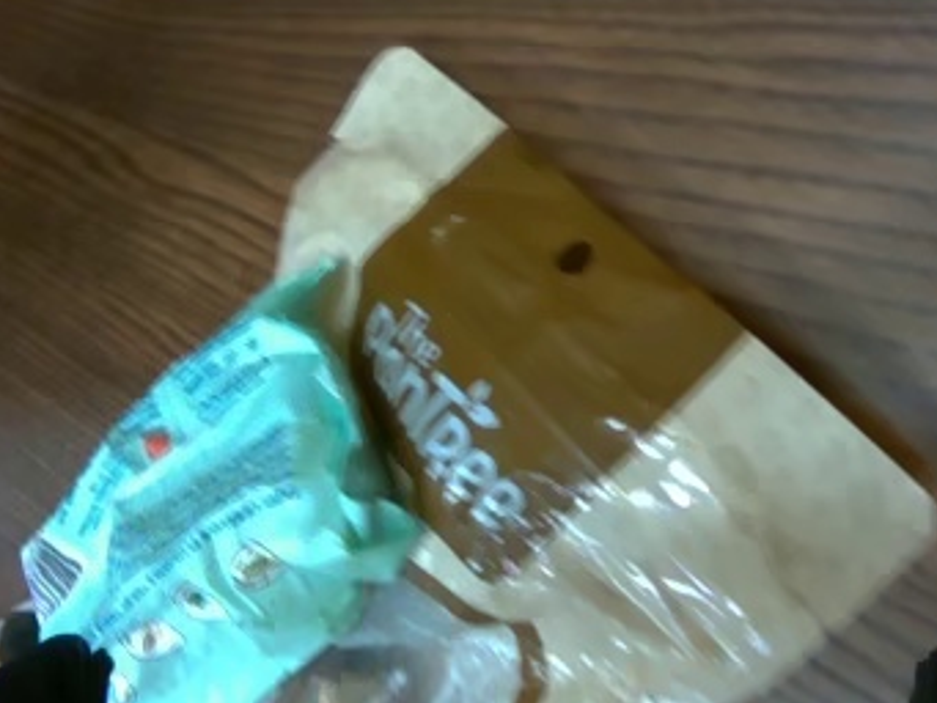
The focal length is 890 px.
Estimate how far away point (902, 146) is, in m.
0.160
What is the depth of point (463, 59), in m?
0.209
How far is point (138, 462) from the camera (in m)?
0.178
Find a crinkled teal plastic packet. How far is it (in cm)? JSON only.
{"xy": [223, 531], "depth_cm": 16.1}
